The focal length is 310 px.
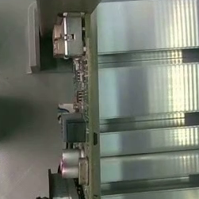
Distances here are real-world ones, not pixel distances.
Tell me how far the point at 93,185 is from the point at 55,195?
1.5cm

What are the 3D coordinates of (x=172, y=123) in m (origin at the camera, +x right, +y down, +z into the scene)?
(0.045, 0.015, 0.204)

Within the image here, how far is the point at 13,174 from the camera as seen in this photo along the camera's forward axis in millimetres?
182

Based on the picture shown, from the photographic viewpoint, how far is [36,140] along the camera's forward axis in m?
0.184

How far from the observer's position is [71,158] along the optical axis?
12.3 cm

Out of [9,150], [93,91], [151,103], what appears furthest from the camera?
[151,103]

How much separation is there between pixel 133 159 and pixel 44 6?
0.132m

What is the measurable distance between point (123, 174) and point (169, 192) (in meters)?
0.032

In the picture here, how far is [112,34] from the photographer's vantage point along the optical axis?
197 mm

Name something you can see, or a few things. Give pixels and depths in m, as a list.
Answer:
- gpu (88, 107): 0.117 m

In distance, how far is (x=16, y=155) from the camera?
0.182 meters

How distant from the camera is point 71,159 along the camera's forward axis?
122 millimetres

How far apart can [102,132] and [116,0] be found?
0.081 metres

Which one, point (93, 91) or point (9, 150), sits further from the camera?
point (9, 150)

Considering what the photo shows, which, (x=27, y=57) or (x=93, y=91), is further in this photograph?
(x=27, y=57)

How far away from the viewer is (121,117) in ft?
0.652

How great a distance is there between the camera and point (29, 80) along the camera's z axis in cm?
18.2

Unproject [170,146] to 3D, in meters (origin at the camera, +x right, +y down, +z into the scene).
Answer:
(0.044, 0.030, 0.204)
